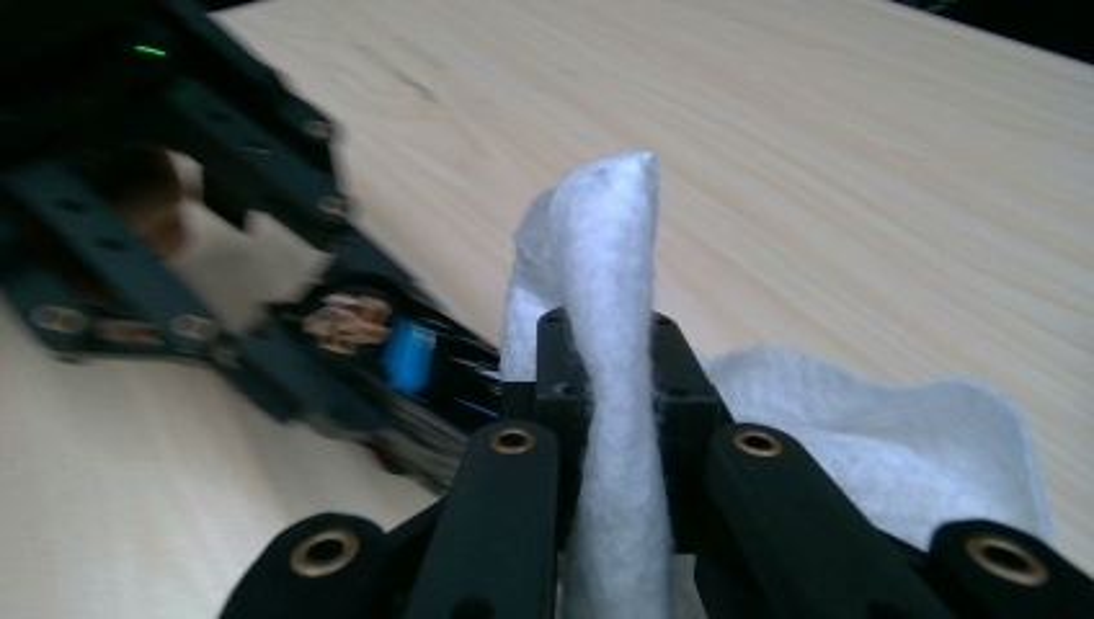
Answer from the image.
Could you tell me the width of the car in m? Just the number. 0.012
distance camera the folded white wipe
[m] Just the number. 0.092
